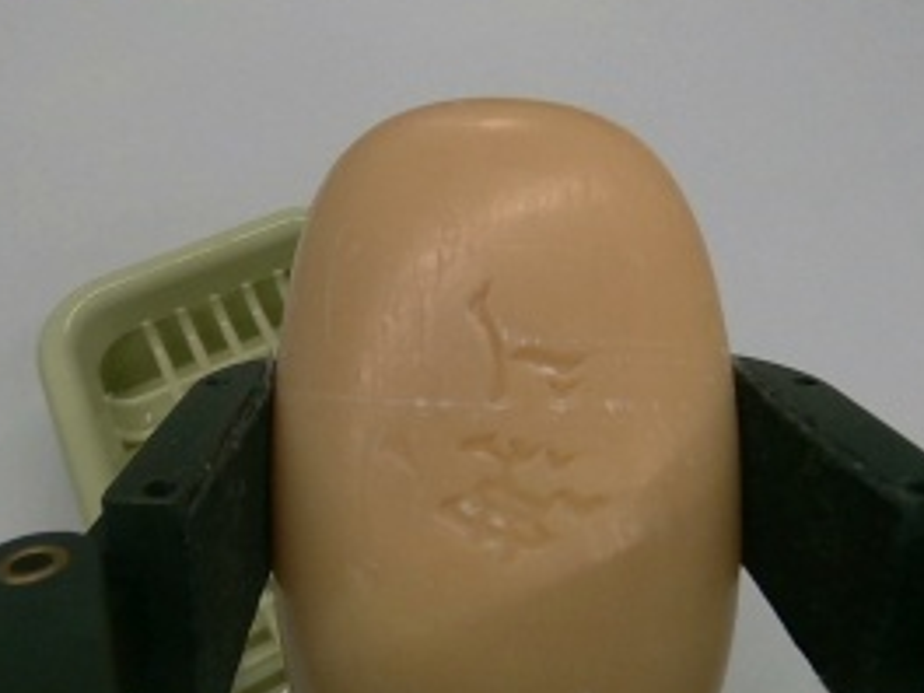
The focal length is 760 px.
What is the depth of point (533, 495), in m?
0.073
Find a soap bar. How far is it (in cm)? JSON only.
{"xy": [505, 474], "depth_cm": 7.3}
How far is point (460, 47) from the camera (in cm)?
27.8
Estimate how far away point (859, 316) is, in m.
0.218
